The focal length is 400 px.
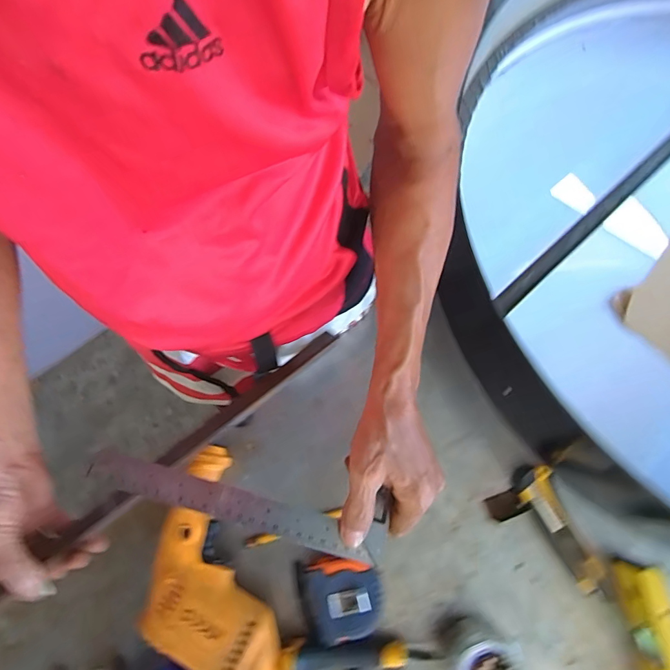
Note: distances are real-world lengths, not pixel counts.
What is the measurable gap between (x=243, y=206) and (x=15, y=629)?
1.847 feet

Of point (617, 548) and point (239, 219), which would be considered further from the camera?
point (617, 548)

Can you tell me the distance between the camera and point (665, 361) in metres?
0.53

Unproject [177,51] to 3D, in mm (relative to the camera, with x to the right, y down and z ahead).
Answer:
(-61, -110, 157)

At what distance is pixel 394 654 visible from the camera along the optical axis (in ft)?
1.40

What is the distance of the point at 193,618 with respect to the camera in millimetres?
408

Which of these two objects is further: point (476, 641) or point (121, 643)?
point (121, 643)

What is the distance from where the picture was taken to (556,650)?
454mm

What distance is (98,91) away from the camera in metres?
0.16

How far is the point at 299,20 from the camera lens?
0.15 m

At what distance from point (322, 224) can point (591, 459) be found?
443mm

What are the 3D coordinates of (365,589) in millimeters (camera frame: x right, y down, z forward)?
(32, 271, 429)

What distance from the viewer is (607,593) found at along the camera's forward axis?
1.506ft

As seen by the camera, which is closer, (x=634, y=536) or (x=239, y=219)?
(x=239, y=219)

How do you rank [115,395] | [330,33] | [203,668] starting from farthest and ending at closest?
[115,395]
[203,668]
[330,33]

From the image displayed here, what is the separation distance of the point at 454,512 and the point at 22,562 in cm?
43.7

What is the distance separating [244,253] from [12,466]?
0.29 metres

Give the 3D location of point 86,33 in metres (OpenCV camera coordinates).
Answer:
(-0.088, -0.107, 0.144)

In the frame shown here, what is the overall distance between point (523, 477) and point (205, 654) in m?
0.40

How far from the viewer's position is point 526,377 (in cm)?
54.2

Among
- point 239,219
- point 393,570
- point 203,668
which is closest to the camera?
point 239,219

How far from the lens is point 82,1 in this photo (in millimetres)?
135

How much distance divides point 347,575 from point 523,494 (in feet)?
0.75
